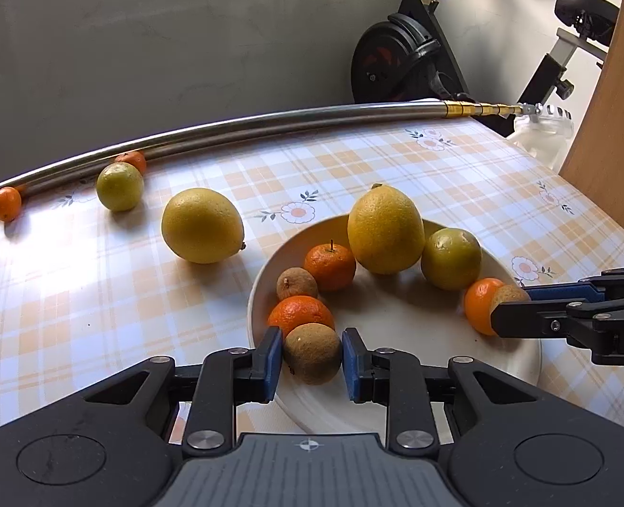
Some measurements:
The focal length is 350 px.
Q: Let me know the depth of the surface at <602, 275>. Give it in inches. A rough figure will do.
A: Approx. 7 inches.
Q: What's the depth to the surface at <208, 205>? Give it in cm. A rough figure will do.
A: Approx. 24 centimetres.
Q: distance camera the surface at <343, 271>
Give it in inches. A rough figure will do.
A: Approx. 9 inches.
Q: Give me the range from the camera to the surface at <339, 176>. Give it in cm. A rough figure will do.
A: Approx. 37 centimetres.
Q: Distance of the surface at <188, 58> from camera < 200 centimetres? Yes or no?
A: Yes.
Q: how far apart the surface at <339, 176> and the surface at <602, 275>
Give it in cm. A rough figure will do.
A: Approx. 27 centimetres.
